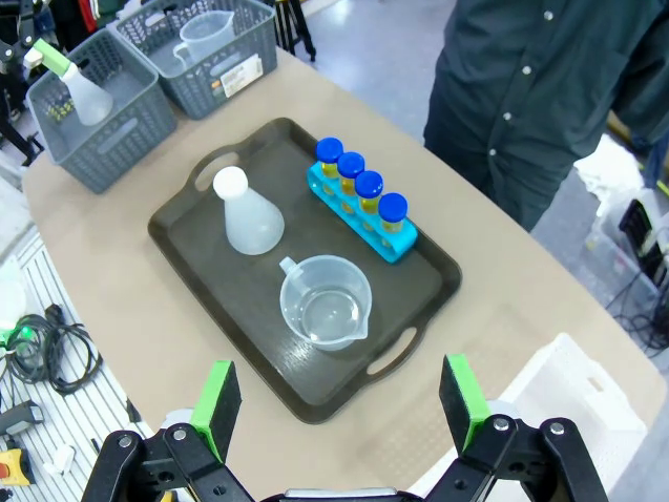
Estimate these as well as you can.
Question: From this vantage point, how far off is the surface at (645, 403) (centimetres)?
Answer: 41.9 cm

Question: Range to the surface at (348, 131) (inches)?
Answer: 24.1 in

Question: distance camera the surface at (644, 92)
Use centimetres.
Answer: 37.5 cm

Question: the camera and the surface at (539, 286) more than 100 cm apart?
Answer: no

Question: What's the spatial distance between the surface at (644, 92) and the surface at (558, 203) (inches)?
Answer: 51.0 in

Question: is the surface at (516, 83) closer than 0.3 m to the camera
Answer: no

